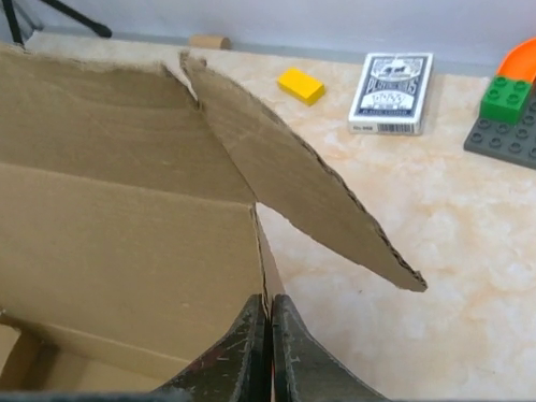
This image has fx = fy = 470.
[INFO] camera-nearest of the yellow brick at (298, 83) and the green brick at (503, 101): The green brick
[INFO] the green brick at (503, 101) - width: 31 mm
[INFO] the box at (389, 99) distance to camera: 432 mm
[INFO] the box at (389, 99)_width: 66 mm
